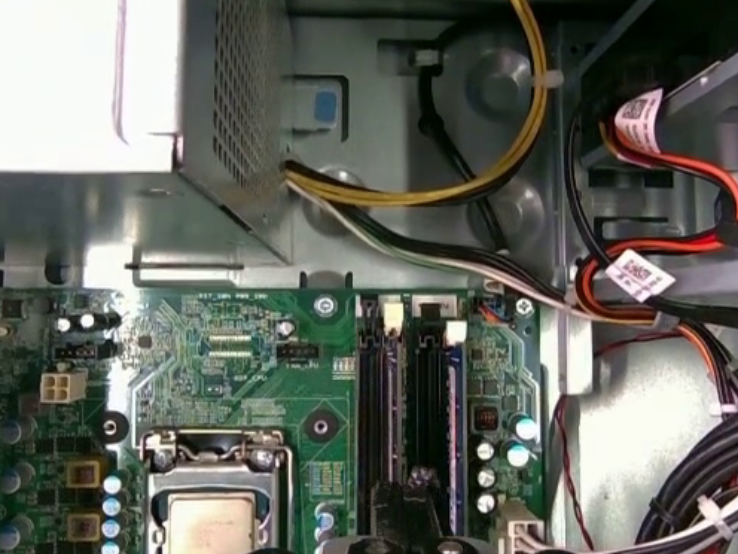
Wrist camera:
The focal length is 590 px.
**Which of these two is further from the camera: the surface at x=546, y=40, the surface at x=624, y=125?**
the surface at x=546, y=40

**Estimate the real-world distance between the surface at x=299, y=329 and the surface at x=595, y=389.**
12.0 cm

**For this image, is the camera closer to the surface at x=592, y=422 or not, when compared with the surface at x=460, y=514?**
no

